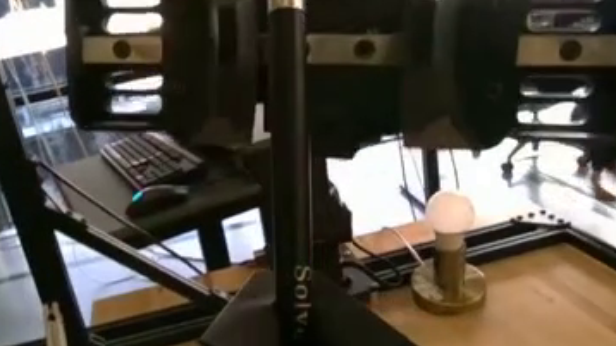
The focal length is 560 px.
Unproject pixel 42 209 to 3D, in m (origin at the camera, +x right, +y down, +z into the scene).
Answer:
(-0.324, 0.044, 0.644)

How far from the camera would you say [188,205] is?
1061mm

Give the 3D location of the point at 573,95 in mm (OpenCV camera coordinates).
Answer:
(84, -24, 190)

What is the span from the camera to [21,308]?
2.610 meters

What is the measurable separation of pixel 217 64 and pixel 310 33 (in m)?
0.040

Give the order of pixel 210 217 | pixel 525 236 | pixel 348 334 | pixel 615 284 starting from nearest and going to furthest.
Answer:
pixel 348 334 < pixel 615 284 < pixel 525 236 < pixel 210 217

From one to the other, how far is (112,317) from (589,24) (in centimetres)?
77.8

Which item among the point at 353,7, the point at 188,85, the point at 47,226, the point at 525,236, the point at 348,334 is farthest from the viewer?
the point at 525,236

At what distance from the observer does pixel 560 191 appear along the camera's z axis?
9.648ft

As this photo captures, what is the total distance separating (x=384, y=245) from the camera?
907 mm

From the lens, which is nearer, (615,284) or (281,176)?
(281,176)

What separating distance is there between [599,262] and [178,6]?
2.599ft

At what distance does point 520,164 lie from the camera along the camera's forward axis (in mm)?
3399

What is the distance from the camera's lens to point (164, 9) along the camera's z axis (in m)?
0.173

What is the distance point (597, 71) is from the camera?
0.183 meters

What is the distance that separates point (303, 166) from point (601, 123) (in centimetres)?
13.1

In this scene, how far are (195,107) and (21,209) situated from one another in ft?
1.839

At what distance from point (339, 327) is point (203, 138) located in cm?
10.9

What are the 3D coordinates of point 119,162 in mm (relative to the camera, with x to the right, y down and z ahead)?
(-464, -26, 1327)

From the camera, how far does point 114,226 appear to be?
1029mm

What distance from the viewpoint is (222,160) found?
4.023 feet

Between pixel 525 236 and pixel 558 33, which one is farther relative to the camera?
pixel 525 236

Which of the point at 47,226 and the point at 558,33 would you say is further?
the point at 47,226
